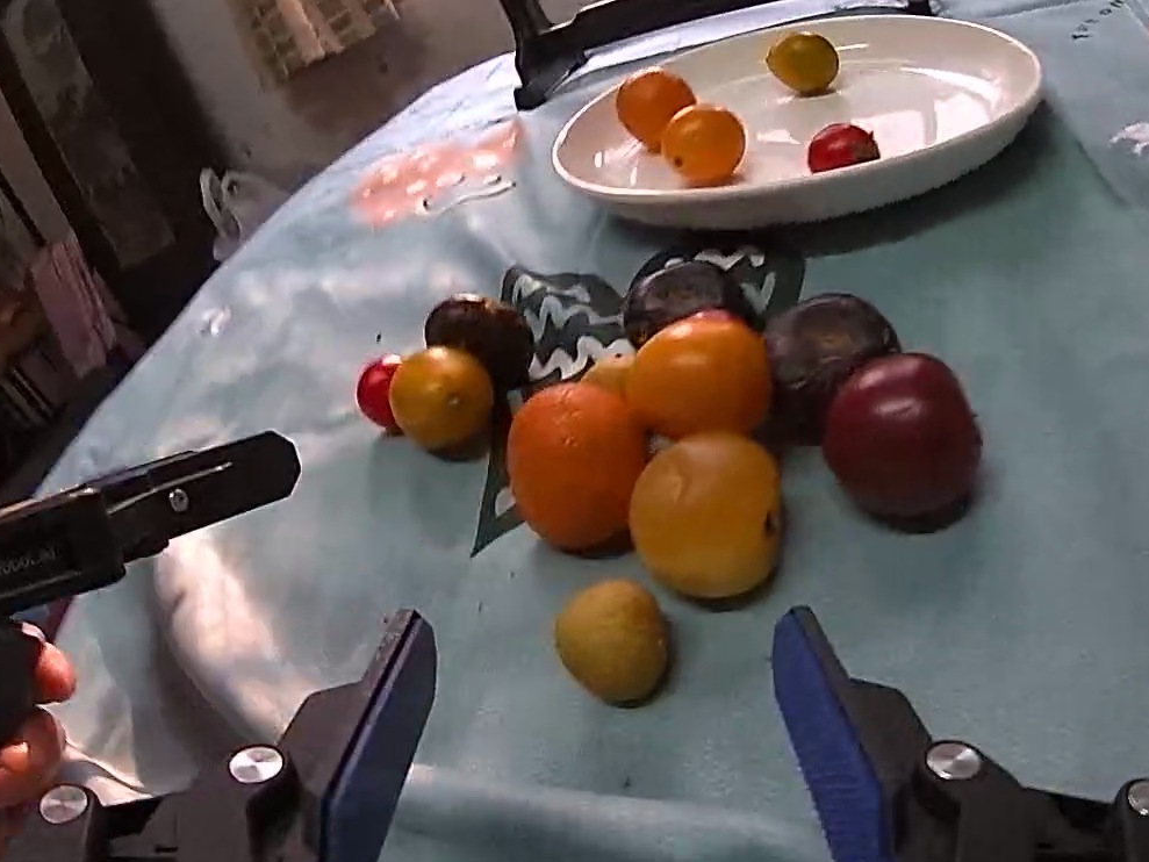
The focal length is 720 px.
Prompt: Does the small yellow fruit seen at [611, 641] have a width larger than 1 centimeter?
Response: yep

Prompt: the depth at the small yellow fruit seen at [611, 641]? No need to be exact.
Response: Around 15 centimeters.

